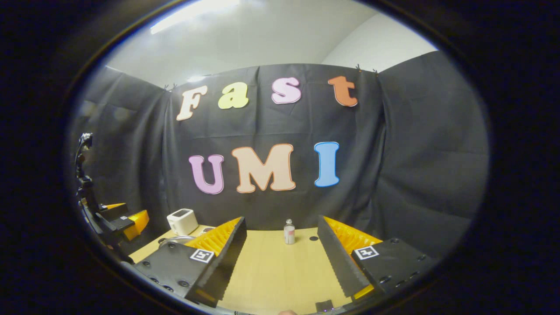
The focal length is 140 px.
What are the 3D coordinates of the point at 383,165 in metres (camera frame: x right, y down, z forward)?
(0.676, 0.035, 0.747)

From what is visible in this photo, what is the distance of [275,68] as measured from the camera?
0.780 m

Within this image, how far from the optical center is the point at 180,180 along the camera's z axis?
2.498ft

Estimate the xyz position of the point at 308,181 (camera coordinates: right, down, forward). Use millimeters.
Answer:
(166, 142, 822)

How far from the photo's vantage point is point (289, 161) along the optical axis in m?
0.809

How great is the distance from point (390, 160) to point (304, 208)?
65.7 cm

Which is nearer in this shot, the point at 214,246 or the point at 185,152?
the point at 214,246

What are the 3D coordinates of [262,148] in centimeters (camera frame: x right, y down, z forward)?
(-10.5, -8.4, 80.2)

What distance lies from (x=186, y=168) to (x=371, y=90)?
1.413 m

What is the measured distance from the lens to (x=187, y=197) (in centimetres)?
78.4

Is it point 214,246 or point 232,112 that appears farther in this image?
point 232,112

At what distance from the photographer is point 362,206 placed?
2.713ft

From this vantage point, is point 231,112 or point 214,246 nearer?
point 214,246

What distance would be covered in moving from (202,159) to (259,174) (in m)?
0.374

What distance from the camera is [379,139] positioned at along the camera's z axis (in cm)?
75.9

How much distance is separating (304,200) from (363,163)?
456 millimetres

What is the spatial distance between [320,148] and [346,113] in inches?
12.44

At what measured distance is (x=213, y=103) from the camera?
75.1 centimetres

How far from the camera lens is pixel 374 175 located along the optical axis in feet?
2.569

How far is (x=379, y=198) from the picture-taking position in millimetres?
740

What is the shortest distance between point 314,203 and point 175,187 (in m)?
0.963
